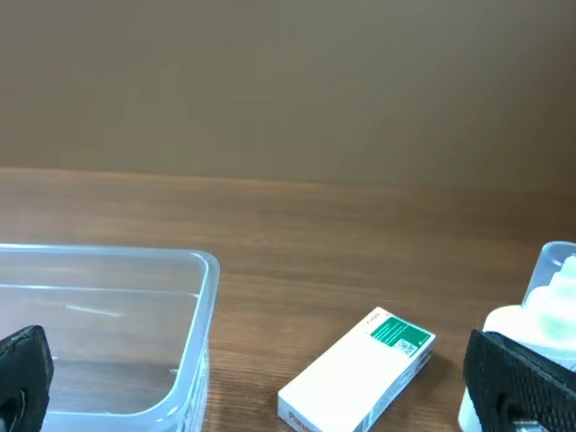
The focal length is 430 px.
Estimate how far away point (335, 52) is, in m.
0.56
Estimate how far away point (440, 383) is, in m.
0.32
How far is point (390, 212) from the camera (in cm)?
55.5
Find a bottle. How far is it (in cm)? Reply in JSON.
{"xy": [547, 324], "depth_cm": 22.3}
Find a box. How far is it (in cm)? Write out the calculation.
Location: (340, 394)
Endpoints: (332, 347), (384, 407)
Apparent size = sqrt((384 - 332)^2 + (407 - 347)^2) = 79 px
Physical size ≈ 5.1 cm
Depth = focal length * physical size / apparent size = 430 * 5.1 / 79 = 27.8 cm
